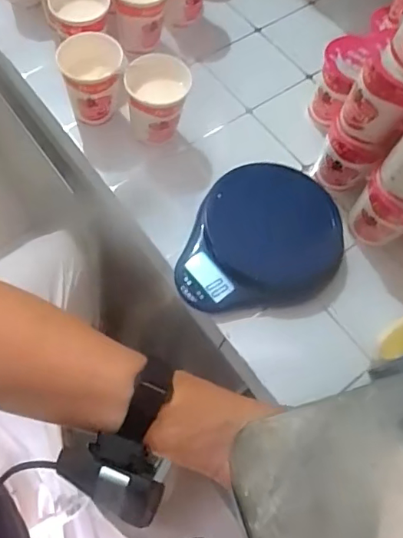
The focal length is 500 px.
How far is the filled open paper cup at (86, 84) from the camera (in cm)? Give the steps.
Edges: (90, 31), (90, 125)
Physical size ≈ 10.5 cm
Size in the image = 125 - 31 = 94 px
Depth = focal length · physical size / size in the image = 500 · 10.5 / 94 = 55.9 cm
